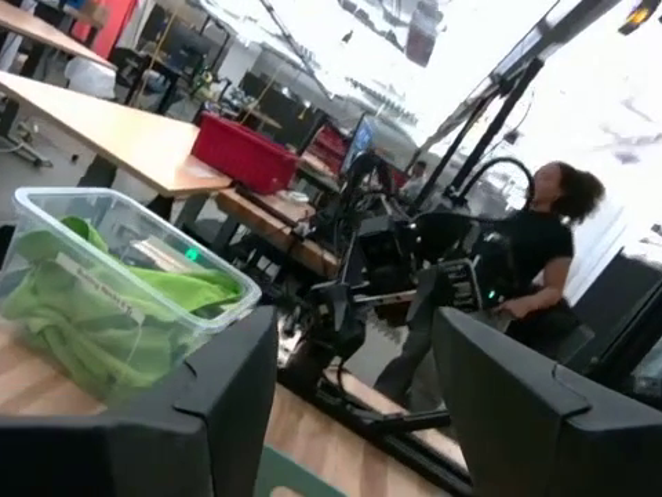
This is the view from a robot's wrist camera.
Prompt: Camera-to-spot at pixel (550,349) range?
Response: About 2.55 m.

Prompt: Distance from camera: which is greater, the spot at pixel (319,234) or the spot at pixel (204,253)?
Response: The spot at pixel (319,234).

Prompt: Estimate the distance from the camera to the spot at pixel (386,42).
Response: About 4.94 m.

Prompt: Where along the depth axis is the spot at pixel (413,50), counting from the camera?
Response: About 4.90 m.

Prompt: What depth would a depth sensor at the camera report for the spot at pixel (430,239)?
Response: About 0.53 m.

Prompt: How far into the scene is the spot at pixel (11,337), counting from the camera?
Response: About 0.47 m.

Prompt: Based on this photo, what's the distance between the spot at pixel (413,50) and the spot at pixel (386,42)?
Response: About 0.30 m.

